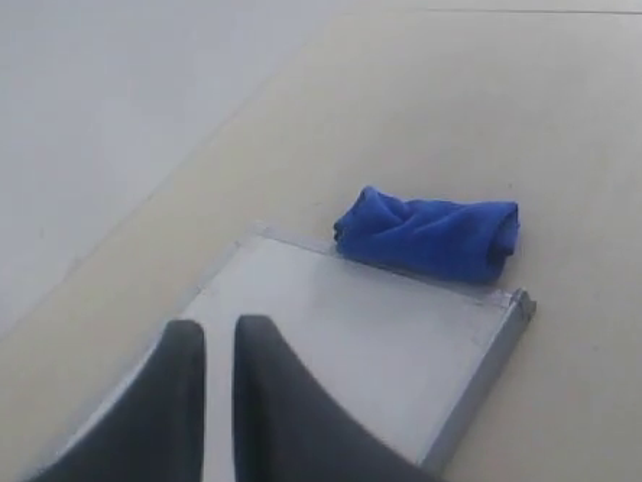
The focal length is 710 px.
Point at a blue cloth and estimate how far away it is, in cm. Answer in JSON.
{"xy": [425, 233], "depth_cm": 61.7}
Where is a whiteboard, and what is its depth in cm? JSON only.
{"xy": [363, 342], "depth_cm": 59.4}
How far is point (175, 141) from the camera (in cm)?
87.9
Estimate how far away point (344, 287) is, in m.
0.648
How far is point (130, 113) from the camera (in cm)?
81.2
